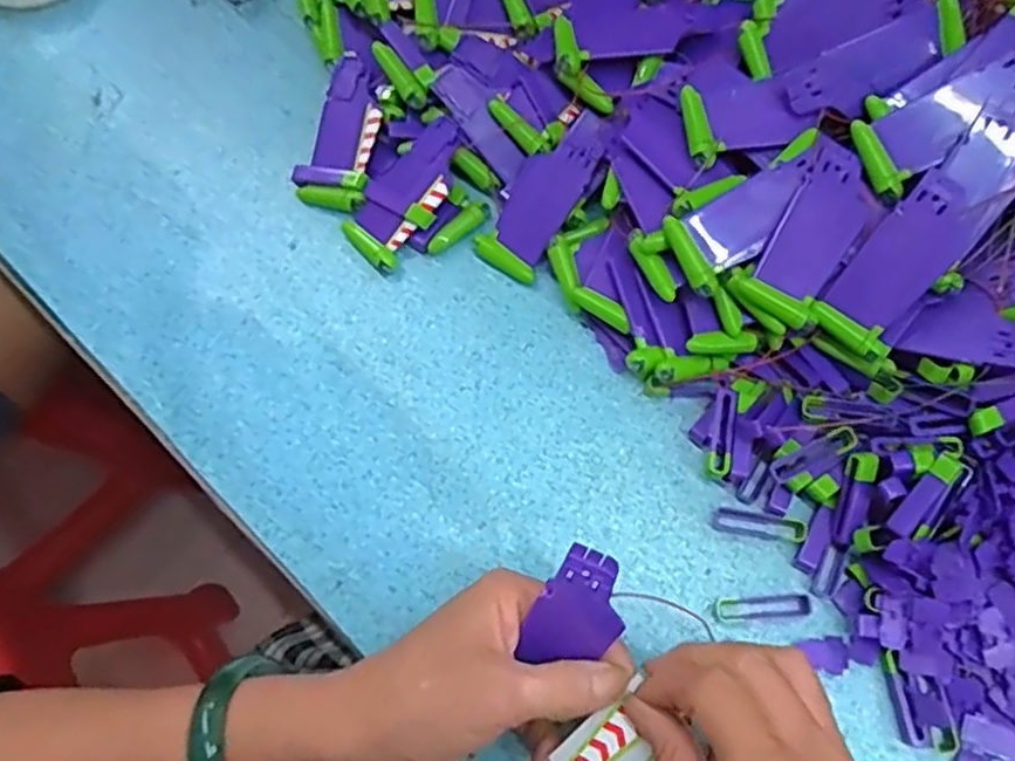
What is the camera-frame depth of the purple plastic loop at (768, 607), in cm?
37.1
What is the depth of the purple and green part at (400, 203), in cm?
42.8
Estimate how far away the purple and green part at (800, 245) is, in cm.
36.9
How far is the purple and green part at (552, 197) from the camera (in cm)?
42.5
